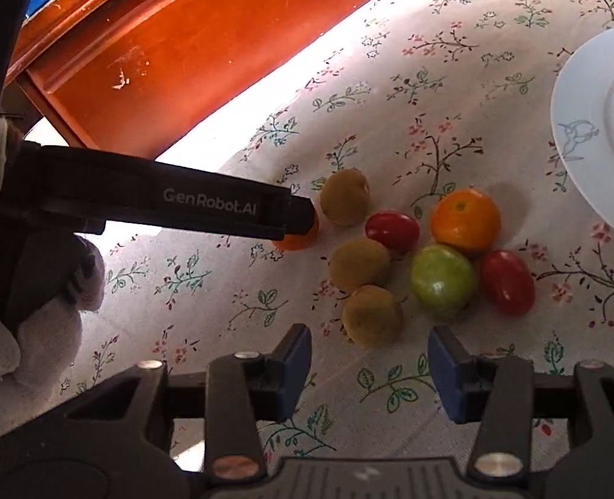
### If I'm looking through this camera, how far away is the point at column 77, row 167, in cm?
That's 11.3 cm.

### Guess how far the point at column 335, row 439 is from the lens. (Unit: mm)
Maybe 178 mm.

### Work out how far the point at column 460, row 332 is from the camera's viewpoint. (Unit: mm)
182 mm from the camera.

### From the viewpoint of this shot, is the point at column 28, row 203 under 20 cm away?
yes

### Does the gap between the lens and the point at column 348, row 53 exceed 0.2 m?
yes

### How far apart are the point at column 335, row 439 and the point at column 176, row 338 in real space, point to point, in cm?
I get 11.6 cm.

